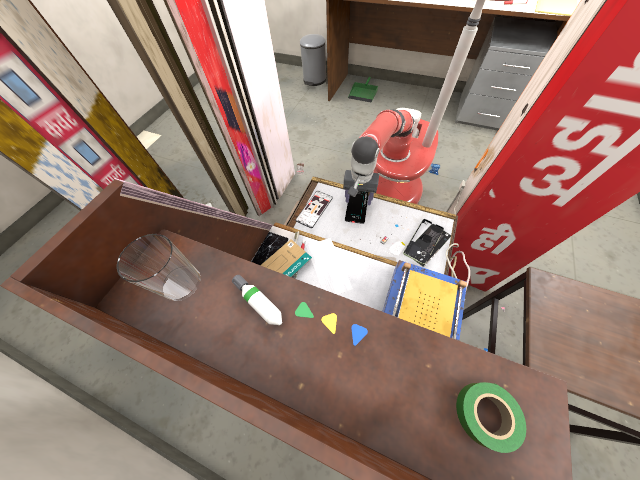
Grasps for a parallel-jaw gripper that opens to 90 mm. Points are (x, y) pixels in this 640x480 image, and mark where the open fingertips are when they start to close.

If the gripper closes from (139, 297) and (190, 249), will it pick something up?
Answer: Yes

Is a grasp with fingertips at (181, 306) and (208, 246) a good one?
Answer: No

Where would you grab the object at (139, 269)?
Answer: [[131, 294], [184, 241]]

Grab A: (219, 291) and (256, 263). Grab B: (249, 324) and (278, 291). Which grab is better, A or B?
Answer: B

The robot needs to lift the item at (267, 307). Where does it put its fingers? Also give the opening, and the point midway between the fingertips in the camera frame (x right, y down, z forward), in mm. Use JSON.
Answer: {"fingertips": [[246, 313], [269, 289]], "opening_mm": 45, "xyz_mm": [-88, 88, 363]}

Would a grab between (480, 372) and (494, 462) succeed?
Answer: Yes

